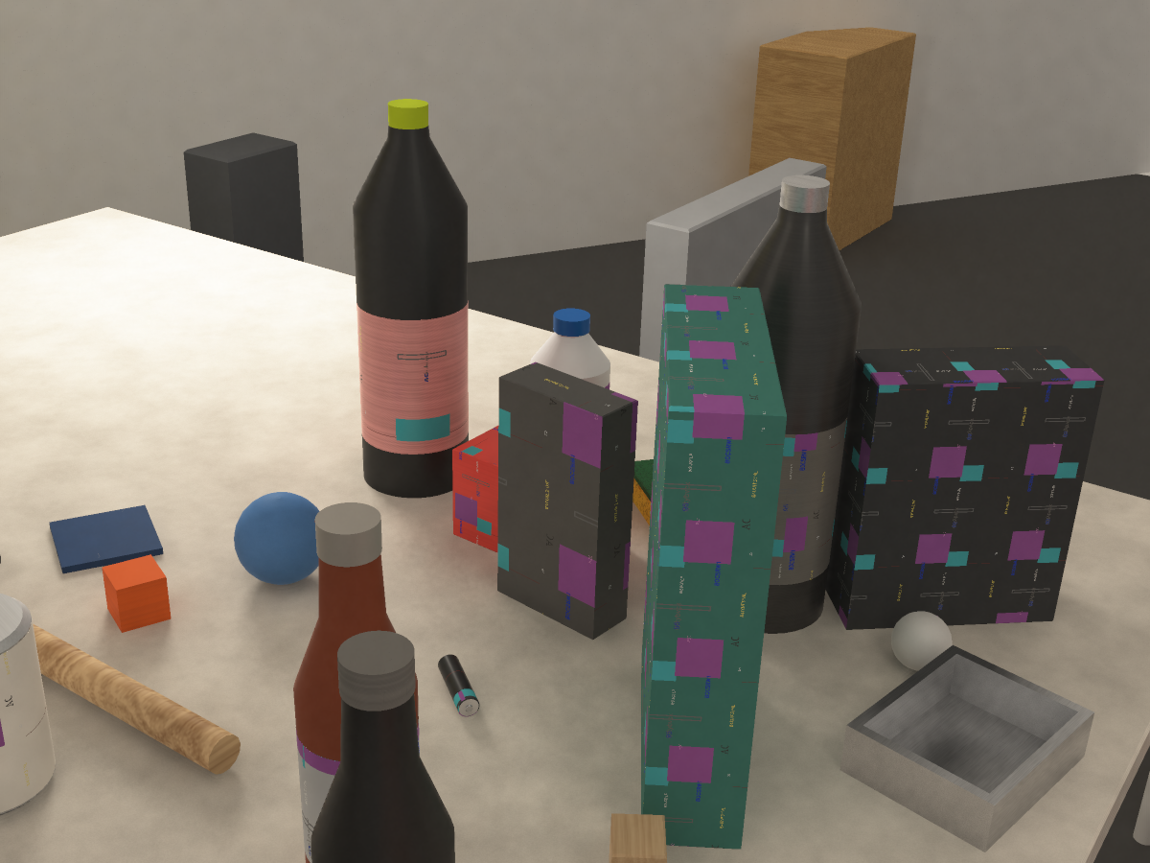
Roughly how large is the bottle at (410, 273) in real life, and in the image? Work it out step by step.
Physical size ≈ 31.7 cm
Edge pixels: (409, 99), (412, 498)
Size in pixels = √((412 - 409)² + (498 - 99)²) = 399 px
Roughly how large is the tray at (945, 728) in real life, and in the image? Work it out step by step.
Physical size ≈ 10.7 cm
Edge pixels: (886, 695), (1050, 788)
Size in pixels = √((1050 - 886)² + (788 - 695)²) = 189 px
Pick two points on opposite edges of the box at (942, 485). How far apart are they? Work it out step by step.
Physical size ≈ 16.2 cm
Edge pixels: (841, 473), (1078, 503)
Size in pixels = √((1078 - 841)² + (503 - 473)²) = 239 px
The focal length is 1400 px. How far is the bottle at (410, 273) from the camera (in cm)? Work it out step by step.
Distance = focal length × physical size / size in pixels = 1400 × 31.7 / 399 = 111.2 cm
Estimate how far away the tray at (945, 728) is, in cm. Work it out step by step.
Distance = focal length × physical size / size in pixels = 1400 × 10.7 / 189 = 79.3 cm
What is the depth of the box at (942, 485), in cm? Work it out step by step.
Distance = focal length × physical size / size in pixels = 1400 × 16.2 / 239 = 94.9 cm
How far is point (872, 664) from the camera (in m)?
0.949
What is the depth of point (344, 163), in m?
3.580
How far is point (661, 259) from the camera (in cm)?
210.1
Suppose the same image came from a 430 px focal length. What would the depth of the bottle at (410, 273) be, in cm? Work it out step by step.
Distance = focal length × physical size / size in pixels = 430 × 31.7 / 399 = 34.2 cm
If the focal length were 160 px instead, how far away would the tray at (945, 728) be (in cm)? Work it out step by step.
Distance = focal length × physical size / size in pixels = 160 × 10.7 / 189 = 9.1 cm
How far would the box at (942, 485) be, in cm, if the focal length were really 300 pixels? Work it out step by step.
Distance = focal length × physical size / size in pixels = 300 × 16.2 / 239 = 20.3 cm
